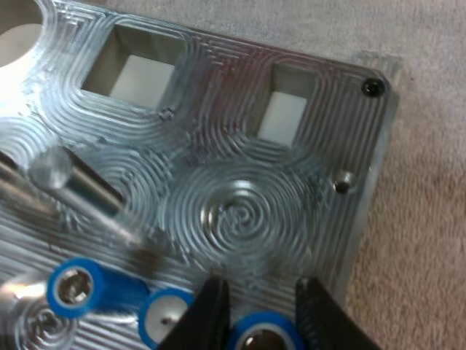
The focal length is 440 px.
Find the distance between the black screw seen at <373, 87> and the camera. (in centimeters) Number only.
20.1
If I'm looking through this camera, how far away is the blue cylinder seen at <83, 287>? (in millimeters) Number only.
135
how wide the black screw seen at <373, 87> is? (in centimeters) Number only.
1.0
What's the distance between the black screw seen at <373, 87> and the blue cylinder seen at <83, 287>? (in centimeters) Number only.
14.7
